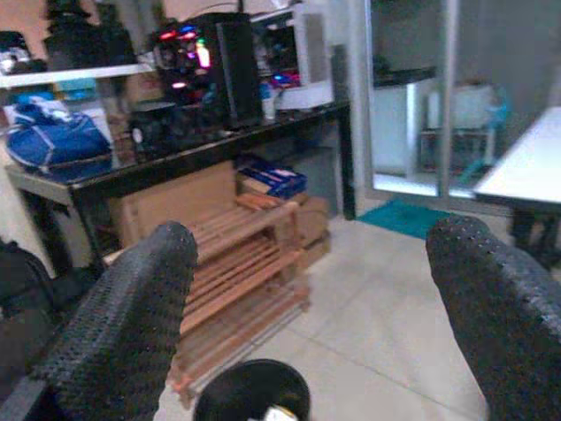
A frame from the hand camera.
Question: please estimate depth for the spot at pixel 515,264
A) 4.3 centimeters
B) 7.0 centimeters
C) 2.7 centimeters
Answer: B

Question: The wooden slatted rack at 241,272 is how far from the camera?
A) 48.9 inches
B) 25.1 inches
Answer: A

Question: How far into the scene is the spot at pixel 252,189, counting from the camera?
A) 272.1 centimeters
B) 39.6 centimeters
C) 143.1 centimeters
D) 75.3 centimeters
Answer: C

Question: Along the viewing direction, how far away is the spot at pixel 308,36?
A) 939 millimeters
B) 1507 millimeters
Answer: B

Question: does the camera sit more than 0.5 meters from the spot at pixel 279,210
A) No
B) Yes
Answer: B

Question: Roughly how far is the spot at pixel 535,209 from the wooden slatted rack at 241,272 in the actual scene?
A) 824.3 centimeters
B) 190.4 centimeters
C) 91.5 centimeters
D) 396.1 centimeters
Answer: C

